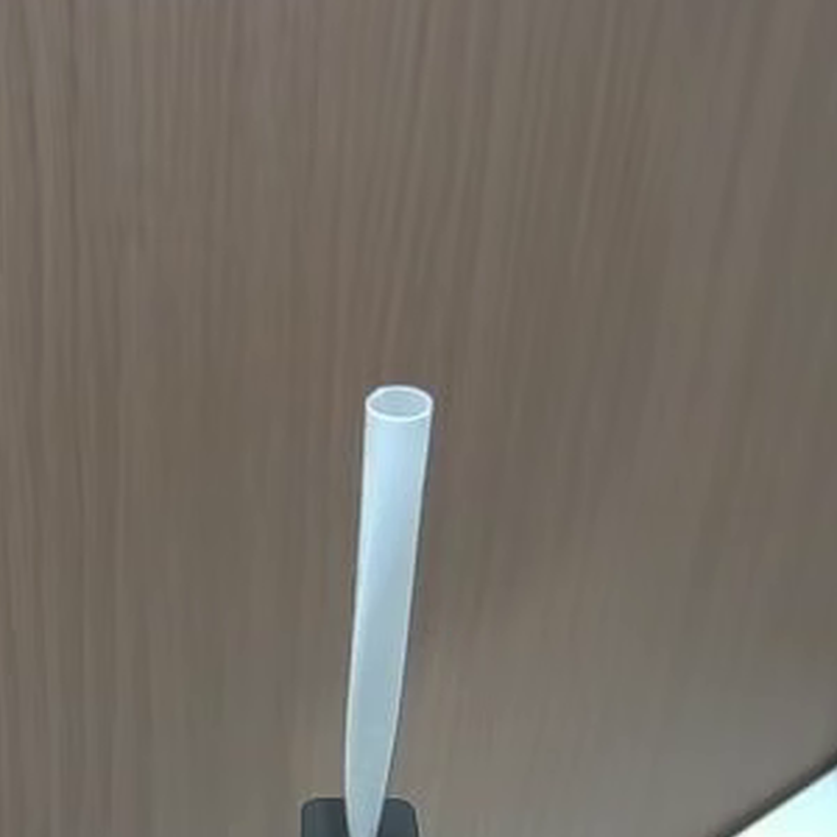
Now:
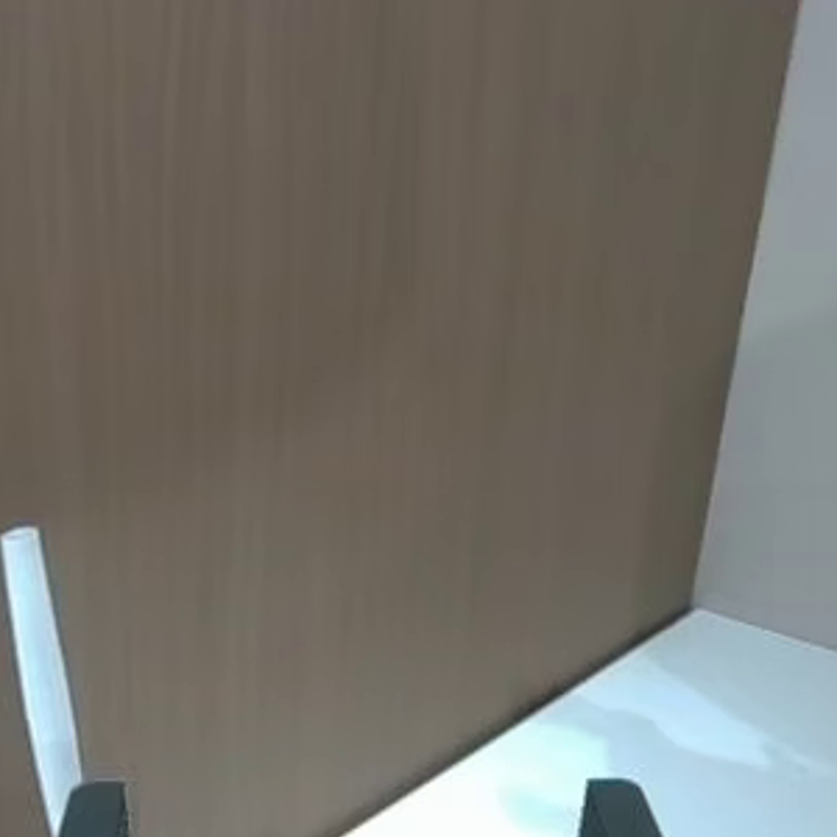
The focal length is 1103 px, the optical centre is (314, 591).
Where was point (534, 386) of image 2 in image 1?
[749, 535]
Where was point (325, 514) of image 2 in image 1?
[515, 694]
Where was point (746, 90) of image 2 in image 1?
out of view
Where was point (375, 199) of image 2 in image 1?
[598, 380]
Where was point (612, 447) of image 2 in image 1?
[826, 580]
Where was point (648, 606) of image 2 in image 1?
out of view
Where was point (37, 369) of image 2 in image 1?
[234, 605]
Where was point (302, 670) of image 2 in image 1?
out of view
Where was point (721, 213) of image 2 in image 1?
out of view
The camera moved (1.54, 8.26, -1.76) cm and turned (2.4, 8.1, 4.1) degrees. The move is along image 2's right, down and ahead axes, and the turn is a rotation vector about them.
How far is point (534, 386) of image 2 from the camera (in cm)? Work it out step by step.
Same point in image 1: (749, 535)
Lens distortion: small
Without the rotation = (749, 535) rotated by (-2.4, -8.1, -4.1) degrees = (574, 559)
Disparity in y = 559 - 386 = 173 px
Pixels from centre = 559 - 591 = -32 px
Depth = (focal length * move down - pixels from centre * move ahead) / disparity = (1103 * 8.26 - (-32) * (-1.76)) / 173 = (9110.78 - 56.32) / 173 = 9054.46 / 173 = 52.3 cm
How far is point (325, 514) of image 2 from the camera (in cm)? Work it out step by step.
Same point in image 1: (515, 694)
Lens distortion: small
Without the rotation = (515, 694) rotated by (-2.4, -8.1, -4.1) degrees = (366, 730)
Disparity in y = 730 - 514 = 216 px
Pixels from centre = 730 - 591 = 139 px
Depth = (focal length * move down - pixels from centre * move ahead) / disparity = (1103 * 8.26 - 139 * (-1.76)) / 216 = (9110.78 - (-244.64)) / 216 = 9355.42 / 216 = 43.3 cm
